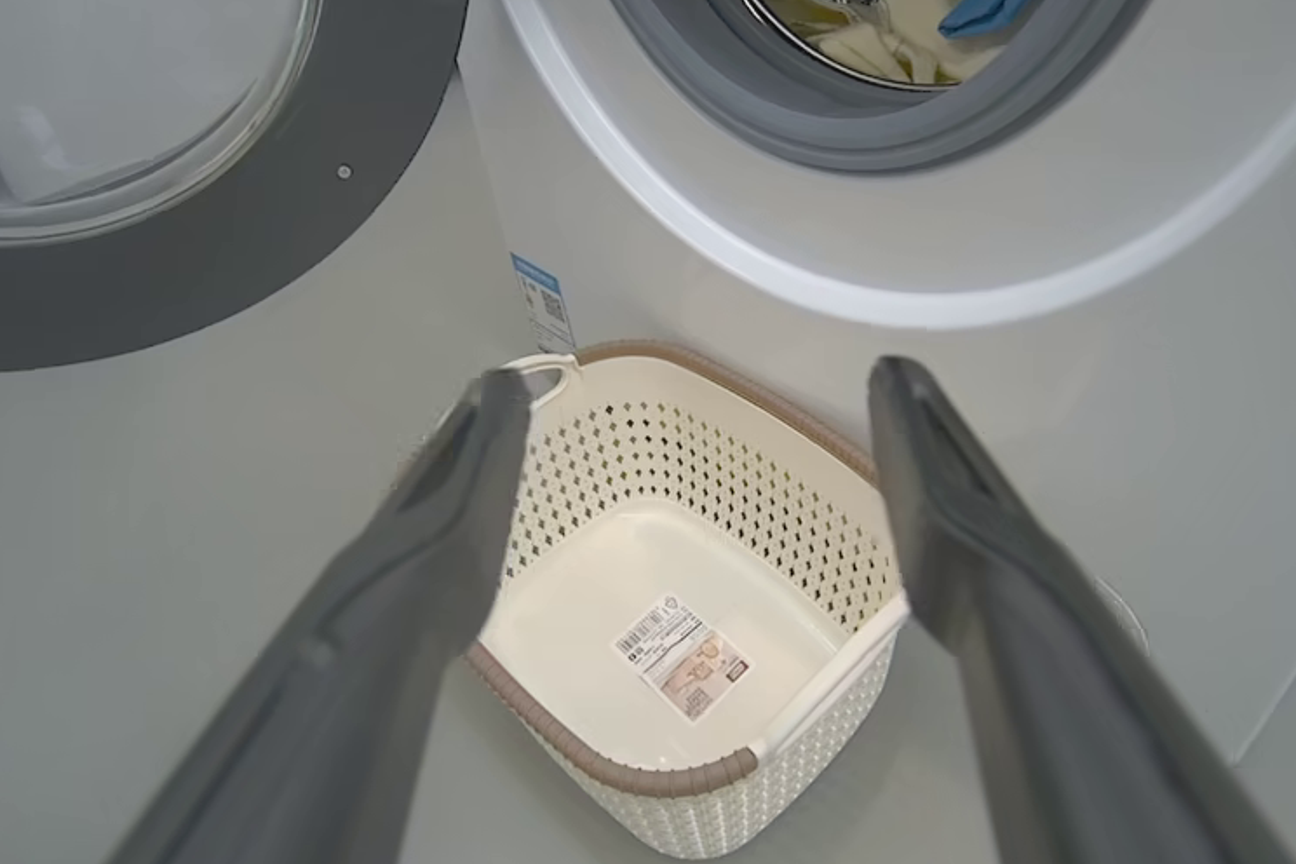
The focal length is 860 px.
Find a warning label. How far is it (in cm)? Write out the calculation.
Position in the image: (676, 648)
Opposite edges: (643, 617), (720, 694)
Apparent span = √((720 - 643)² + (694 - 617)²) = 109 px
True span ≈ 7.7 cm
Distance from the camera = focal length · true span / apparent span = 860 · 7.7 / 109 = 60.8 cm
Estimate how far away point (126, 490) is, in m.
0.769
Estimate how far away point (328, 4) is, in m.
0.475
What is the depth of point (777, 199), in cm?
49.5
